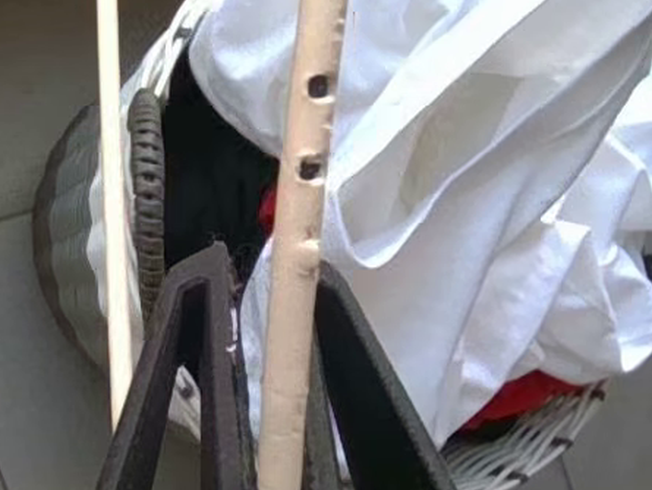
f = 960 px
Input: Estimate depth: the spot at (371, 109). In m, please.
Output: In camera coordinates, the spot at (371, 109) has a depth of 0.426 metres.
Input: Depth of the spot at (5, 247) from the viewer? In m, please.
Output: Seen from the camera, the spot at (5, 247) lies at a depth of 0.745 metres.
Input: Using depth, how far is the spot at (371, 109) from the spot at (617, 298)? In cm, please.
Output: The straight-line distance between the spot at (371, 109) and the spot at (617, 298) is 23.1 centimetres.
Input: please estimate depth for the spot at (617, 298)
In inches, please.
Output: The z-distance from the camera to the spot at (617, 298) is 22.9 inches.
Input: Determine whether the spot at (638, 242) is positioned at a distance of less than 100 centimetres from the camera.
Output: yep
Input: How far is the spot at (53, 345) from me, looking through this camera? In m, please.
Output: Seen from the camera, the spot at (53, 345) lies at a depth of 0.756 metres.
